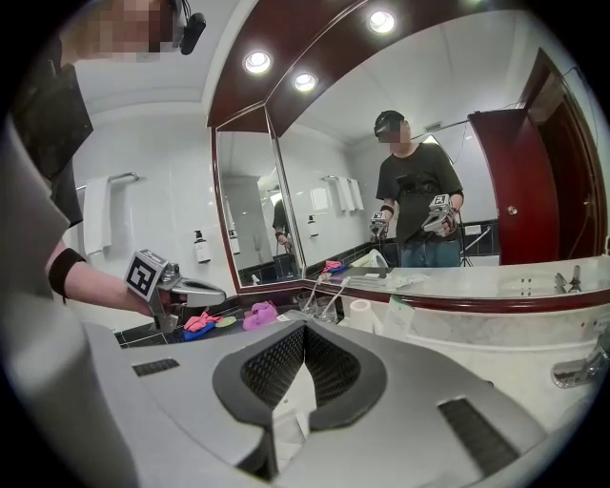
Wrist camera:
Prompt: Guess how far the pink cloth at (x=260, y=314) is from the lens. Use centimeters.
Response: 59.3 centimeters

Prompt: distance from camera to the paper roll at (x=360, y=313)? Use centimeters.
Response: 37.6 centimeters

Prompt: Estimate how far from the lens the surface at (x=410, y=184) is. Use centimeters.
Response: 72.8 centimeters

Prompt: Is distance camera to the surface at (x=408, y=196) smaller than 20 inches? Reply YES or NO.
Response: NO

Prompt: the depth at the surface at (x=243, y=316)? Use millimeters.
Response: 665 millimeters

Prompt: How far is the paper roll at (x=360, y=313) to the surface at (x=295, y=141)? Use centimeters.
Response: 139.7 centimeters

